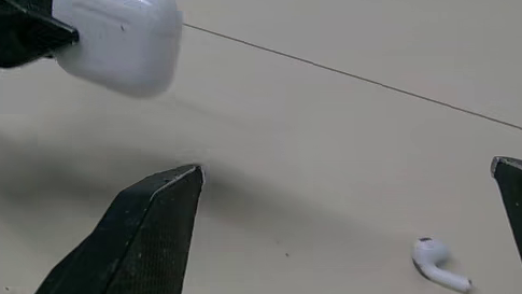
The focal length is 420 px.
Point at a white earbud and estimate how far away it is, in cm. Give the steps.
Position in the image: (428, 254)
Edges: (416, 242), (466, 292)
Size in the image = √((466 - 416)² + (292 - 242)²) = 71 px
True size ≈ 3.0 cm
Depth = focal length · true size / size in the image = 420 · 3.0 / 71 = 17.7 cm
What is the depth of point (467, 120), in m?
0.284
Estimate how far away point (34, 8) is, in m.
0.154
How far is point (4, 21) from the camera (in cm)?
15.0
